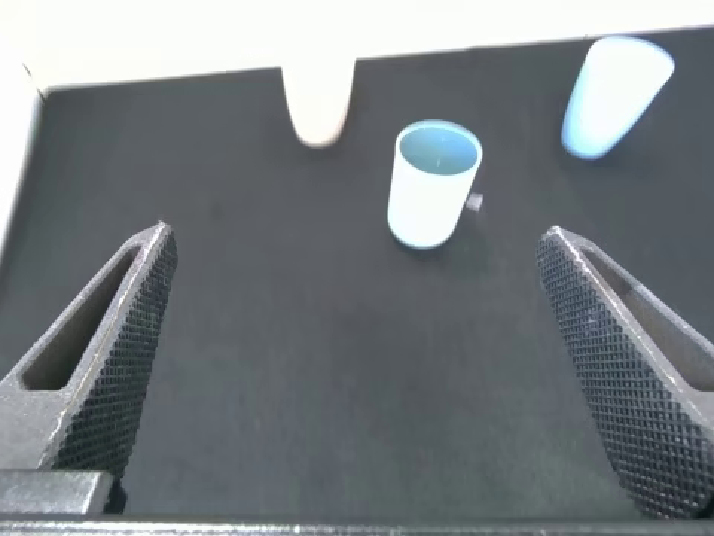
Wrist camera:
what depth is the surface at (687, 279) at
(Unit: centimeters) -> ~46.5 centimeters
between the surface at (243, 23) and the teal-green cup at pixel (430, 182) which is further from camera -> the surface at (243, 23)
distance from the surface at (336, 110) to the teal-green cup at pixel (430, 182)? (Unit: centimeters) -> ~17.8 centimeters
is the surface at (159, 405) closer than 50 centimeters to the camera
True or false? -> true
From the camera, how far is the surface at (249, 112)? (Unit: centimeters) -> ~59.2 centimeters
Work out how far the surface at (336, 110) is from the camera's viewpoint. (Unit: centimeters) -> ~51.6 centimeters
